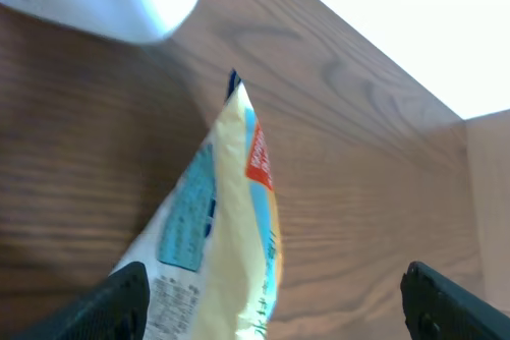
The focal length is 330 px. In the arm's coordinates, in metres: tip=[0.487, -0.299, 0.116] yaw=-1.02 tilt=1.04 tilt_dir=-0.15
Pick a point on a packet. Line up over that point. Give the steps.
Packet: pixel (206, 246)
Going straight down, the gripper lands at: (106, 267)
Gap right in the image ≈ 0.011 m
Gap up in the image ≈ 0.011 m
Image right, in the arm's axes = (cos(yaw), sin(yaw)) = (cos(-1.02), sin(-1.02)) = (0.523, -0.852)
Image up, in the arm's axes = (-sin(yaw), cos(yaw)) = (0.852, 0.523)
Move = gap right × image right + gap up × image up = 0.011 × (0.523, -0.852) + 0.011 × (0.852, 0.523) = (0.015, -0.004) m
Target = tip + move = (0.487, -0.299) + (0.015, -0.004) = (0.502, -0.303) m
Distance to move = √(0.015² + (-0.004)²) = 0.016 m
Lined up before moving (within 0.02 m)? 0.016 < 0.02, so yes
